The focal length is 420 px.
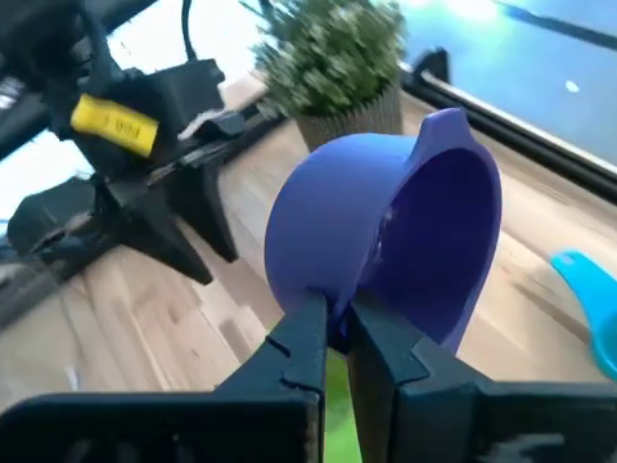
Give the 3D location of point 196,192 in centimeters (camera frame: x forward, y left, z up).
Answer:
(29.8, 8.1, 2.8)

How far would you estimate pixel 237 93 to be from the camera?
70.1 cm

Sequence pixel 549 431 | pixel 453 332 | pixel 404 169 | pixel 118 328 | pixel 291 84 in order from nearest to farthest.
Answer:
pixel 549 431, pixel 404 169, pixel 453 332, pixel 291 84, pixel 118 328

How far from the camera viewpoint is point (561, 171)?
47.7 cm

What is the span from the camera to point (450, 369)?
0.07 m

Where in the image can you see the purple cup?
[390, 232]

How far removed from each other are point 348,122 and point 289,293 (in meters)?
0.38

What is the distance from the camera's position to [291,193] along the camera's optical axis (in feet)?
0.40

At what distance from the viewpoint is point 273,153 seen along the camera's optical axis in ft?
2.05

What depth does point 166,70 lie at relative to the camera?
0.738ft

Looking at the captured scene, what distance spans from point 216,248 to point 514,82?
1.80 metres

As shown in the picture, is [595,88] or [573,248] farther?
[595,88]

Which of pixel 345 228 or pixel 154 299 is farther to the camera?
pixel 154 299

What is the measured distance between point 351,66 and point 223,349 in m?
0.33

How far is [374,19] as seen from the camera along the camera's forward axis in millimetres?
403

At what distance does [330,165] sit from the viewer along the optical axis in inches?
4.60

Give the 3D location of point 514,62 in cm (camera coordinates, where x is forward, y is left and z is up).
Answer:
(179.8, -87.4, 71.7)

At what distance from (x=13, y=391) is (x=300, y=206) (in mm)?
588
